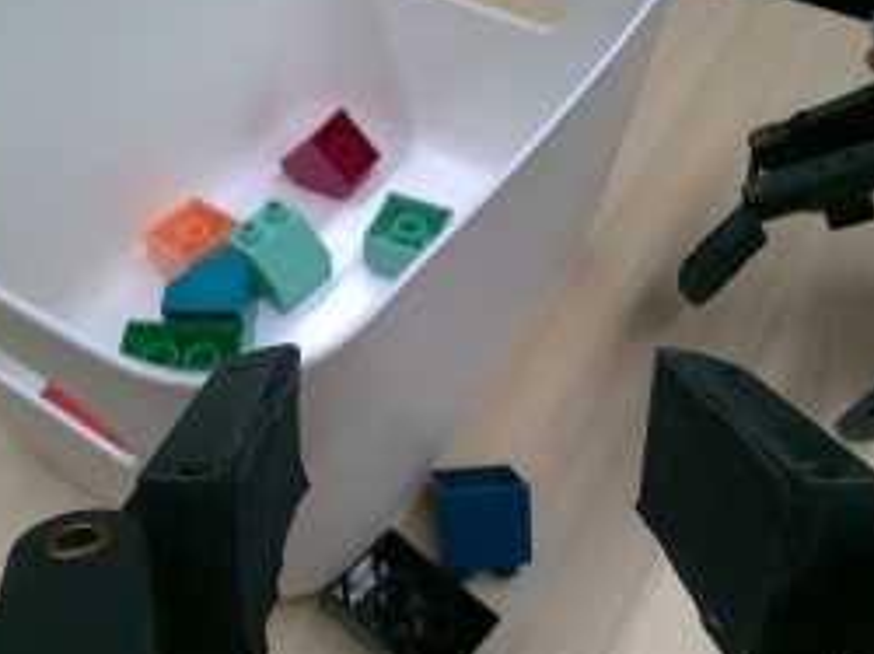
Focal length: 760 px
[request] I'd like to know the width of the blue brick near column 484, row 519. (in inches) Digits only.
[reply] 1.2
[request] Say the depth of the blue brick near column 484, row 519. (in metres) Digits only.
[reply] 0.261
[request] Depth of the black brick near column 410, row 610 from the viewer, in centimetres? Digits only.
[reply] 24.5
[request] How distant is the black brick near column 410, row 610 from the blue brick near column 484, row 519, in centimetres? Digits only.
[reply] 4.0
